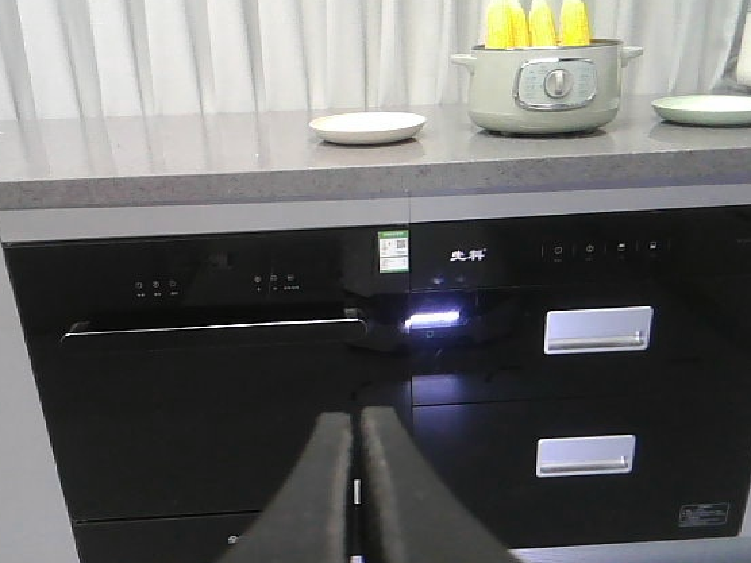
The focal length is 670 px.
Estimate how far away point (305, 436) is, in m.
1.095
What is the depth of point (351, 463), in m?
0.098
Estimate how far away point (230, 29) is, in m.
1.438
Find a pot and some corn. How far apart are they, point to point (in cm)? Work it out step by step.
Pot: at (545, 89), depth ≈ 99.6 cm
Corn: at (574, 29), depth ≈ 110.9 cm
Difference across the image ≈ 15.6 cm
Depth difference = 110.9 - 99.6 = 11.3 cm
Straight-line distance = √(difference across the image² + depth difference²) = √(15.6² + 11.3²) = 19.3 cm
